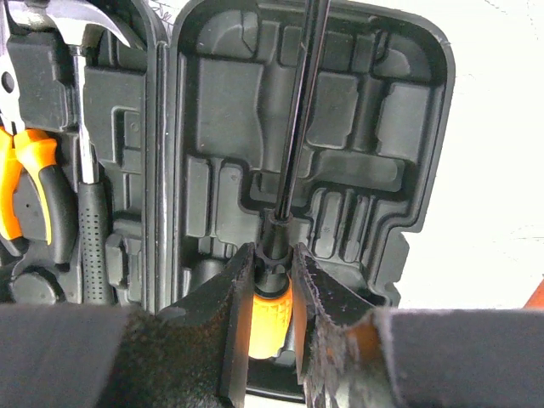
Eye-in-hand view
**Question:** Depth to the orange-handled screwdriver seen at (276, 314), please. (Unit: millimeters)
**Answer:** About 147 mm

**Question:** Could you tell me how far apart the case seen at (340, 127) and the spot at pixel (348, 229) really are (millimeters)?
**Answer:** About 60 mm

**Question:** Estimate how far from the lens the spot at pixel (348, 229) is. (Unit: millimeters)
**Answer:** About 200 mm

